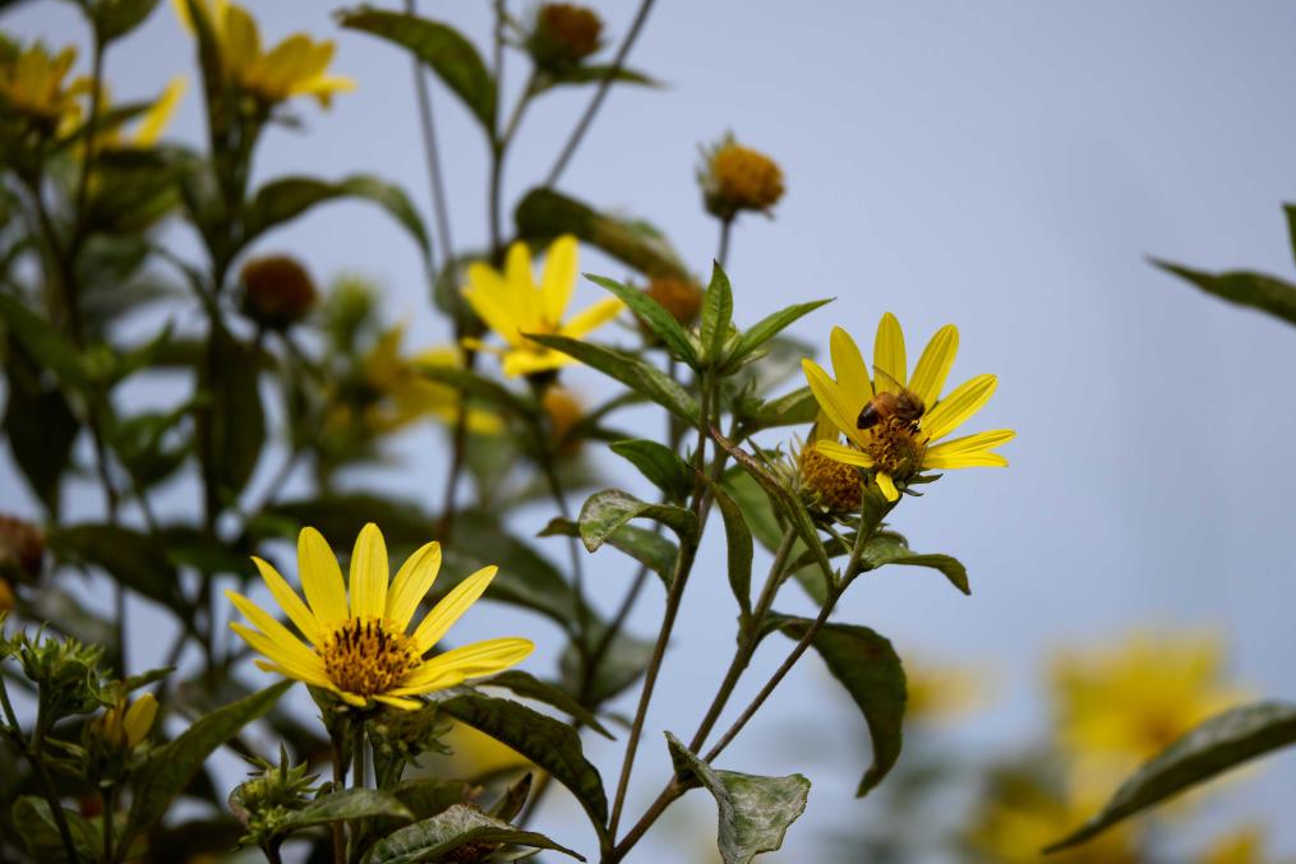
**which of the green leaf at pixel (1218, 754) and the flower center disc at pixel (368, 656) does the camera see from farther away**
green leaf

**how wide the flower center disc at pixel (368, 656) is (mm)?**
19

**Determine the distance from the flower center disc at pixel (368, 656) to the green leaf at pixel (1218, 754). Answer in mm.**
279

